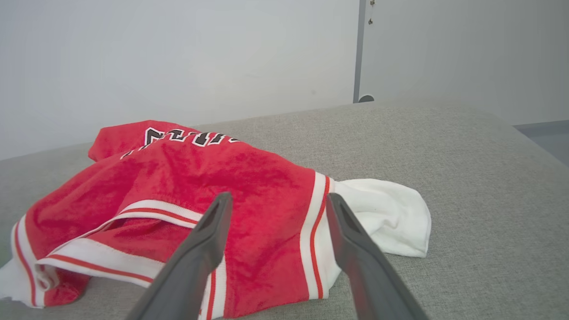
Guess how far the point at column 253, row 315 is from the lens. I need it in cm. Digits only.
17.9
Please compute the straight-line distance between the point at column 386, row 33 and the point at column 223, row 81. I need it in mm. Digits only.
397
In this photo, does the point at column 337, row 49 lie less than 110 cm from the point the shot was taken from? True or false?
True.
